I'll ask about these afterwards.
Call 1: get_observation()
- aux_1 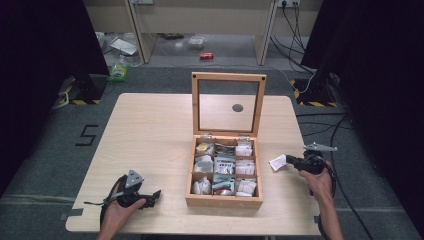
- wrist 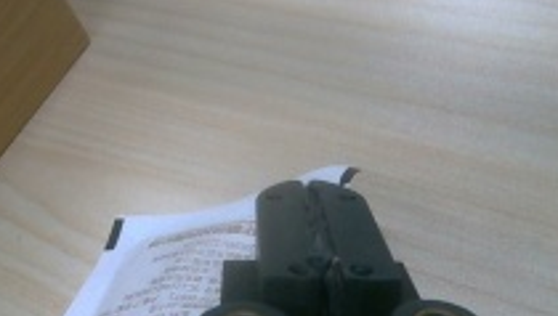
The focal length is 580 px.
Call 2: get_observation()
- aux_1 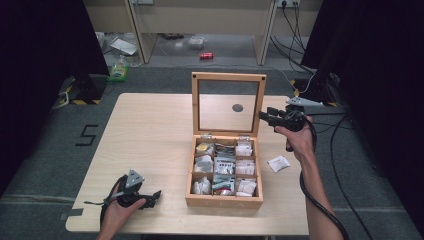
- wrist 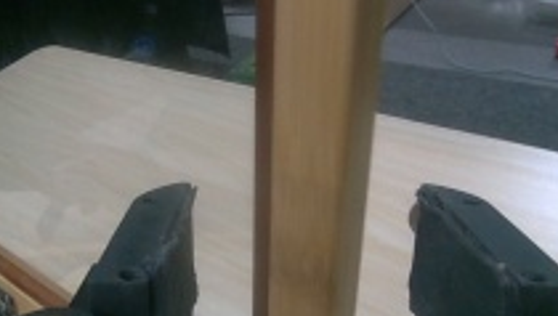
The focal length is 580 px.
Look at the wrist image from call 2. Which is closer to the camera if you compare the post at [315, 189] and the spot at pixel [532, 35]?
post at [315, 189]

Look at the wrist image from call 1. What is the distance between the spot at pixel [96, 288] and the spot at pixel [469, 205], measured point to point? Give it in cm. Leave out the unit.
9.3

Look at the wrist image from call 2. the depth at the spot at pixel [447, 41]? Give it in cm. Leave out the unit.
181.6

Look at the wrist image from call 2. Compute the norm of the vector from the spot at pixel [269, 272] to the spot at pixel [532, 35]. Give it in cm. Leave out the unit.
181.6

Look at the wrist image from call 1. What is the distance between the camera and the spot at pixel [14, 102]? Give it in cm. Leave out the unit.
17.2

